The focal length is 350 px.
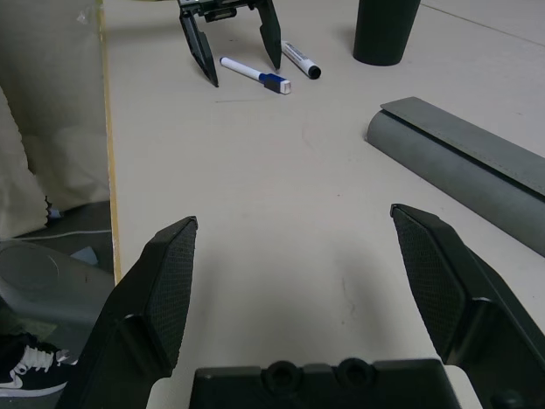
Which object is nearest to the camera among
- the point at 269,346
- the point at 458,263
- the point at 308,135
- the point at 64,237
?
the point at 458,263

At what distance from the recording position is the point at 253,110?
0.297 meters

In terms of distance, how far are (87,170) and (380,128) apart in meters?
1.067

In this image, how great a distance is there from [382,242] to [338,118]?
13.8 cm

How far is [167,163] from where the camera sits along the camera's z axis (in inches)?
9.41

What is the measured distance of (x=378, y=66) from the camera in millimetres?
382

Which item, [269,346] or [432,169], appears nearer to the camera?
[269,346]

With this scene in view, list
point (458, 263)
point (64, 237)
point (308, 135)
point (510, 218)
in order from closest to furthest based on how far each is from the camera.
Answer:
1. point (458, 263)
2. point (510, 218)
3. point (308, 135)
4. point (64, 237)

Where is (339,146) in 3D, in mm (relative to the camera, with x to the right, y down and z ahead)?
(51, -44, 260)

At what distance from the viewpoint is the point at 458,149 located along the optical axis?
8.03 inches

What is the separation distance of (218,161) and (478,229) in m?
0.170

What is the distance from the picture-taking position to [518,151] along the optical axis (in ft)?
0.676

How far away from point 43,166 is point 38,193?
8.3 centimetres

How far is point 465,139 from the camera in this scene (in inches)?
8.42

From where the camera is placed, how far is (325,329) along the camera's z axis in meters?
0.154

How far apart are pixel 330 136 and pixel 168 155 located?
0.124m

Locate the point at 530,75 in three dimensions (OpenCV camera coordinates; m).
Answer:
(0.283, -0.141, 0.376)

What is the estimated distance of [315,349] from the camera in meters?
0.147

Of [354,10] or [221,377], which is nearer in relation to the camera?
[221,377]

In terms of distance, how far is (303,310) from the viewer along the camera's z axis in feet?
0.527

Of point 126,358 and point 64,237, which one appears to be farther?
point 64,237

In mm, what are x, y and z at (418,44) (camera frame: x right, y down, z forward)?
(191, -210, 448)

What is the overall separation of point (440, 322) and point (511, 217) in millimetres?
134
